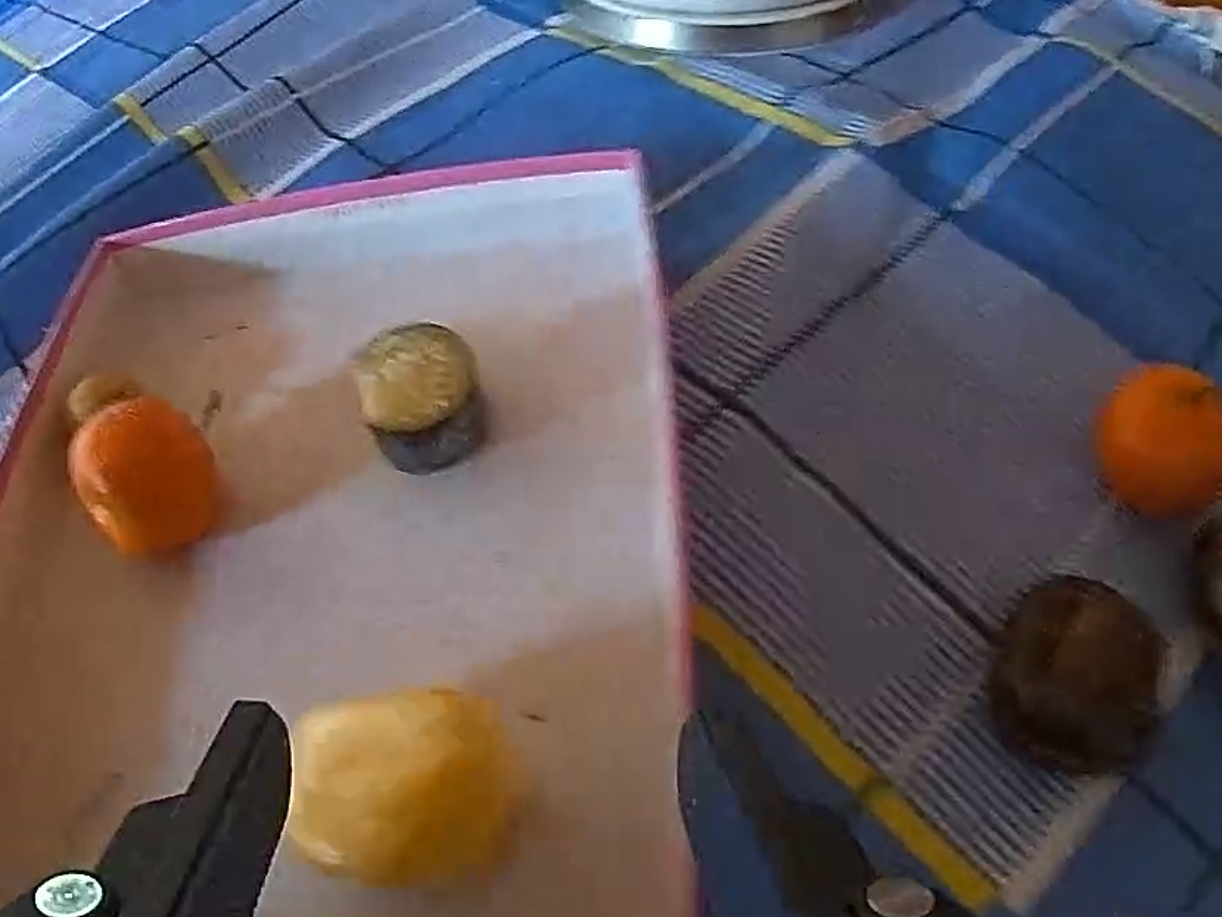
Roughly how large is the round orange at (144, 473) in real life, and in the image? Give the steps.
True span ≈ 4.2 cm
Edge pixels: (105, 407), (187, 544)
Span in pixels = √((187 - 105)² + (544 - 407)²) = 160 px
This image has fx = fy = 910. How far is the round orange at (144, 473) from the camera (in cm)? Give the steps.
Distance from the camera = focal length · true span / span in pixels = 910 · 4.2 / 160 = 23.9 cm
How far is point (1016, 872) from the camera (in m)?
0.155
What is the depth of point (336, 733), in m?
0.177
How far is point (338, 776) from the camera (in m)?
0.170
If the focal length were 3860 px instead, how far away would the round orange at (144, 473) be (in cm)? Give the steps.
Distance from the camera = focal length · true span / span in pixels = 3860 · 4.2 / 160 = 101.3 cm
